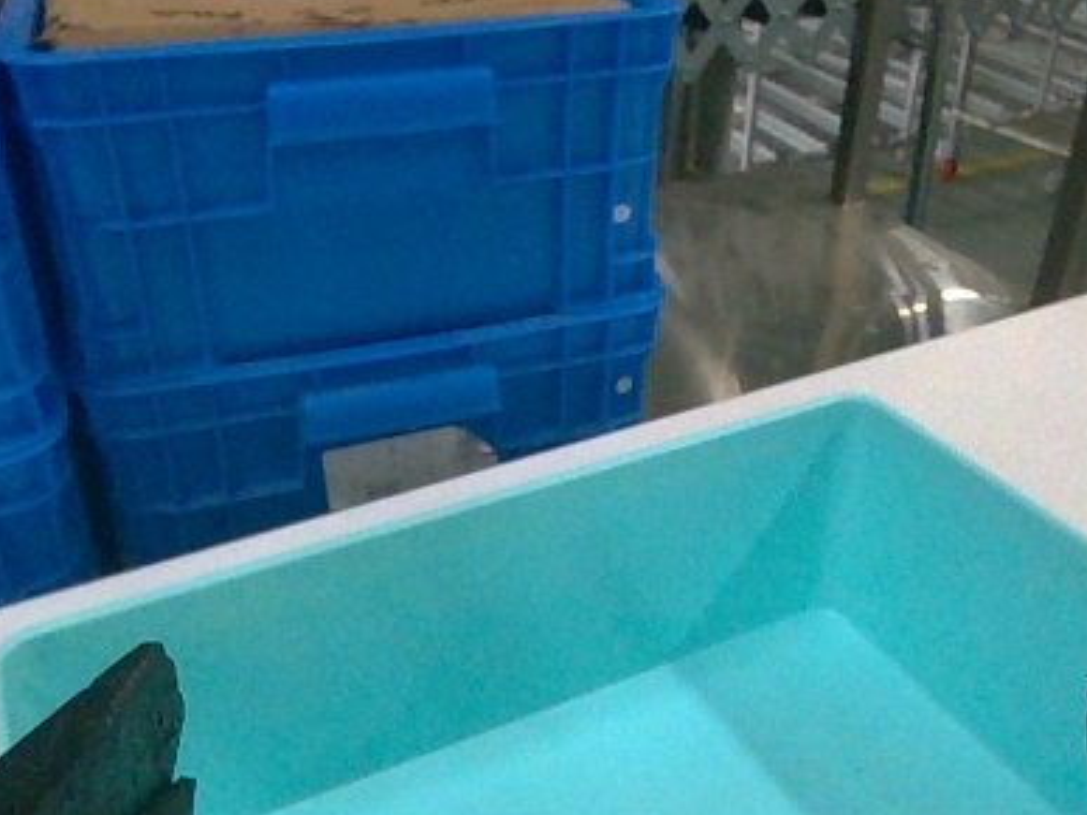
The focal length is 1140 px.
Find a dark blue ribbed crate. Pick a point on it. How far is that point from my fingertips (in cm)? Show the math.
Where the fingertips would meet: at (654, 660), depth ≈ 10.0 cm
Dark blue ribbed crate: at (262, 198), depth ≈ 52.9 cm
Forward = object depth - fingertip depth = 52.9 - 10.0 = 42.9 cm
Right of the fingertips ≈ -14.5 cm
Down from the fingertips ≈ -11.9 cm
Distance = sqrt(forward^2 + right^2 + down^2) = sqrt(42.9^2 + (-14.5)^2 + (-11.9)^2) = 46.8 cm
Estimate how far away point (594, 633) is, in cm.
41.7
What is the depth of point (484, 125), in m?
0.55
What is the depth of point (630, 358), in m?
0.66
